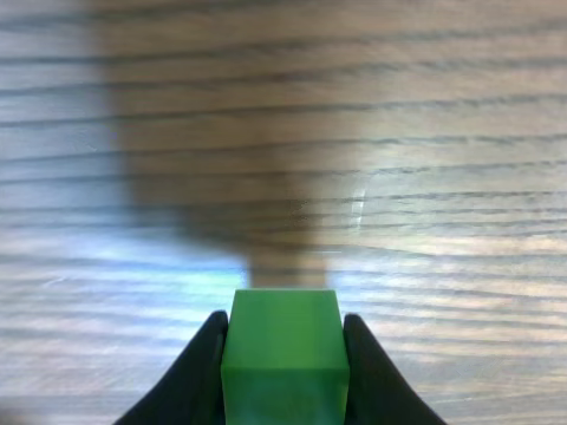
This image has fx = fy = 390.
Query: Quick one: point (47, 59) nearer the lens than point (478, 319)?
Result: Yep.
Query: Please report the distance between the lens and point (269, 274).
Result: 12.0 centimetres.
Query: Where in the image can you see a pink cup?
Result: Not in the image.
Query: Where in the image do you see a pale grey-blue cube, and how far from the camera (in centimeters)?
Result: Pale grey-blue cube not found.
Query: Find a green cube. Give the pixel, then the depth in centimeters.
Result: (285, 352), 7.6 centimetres
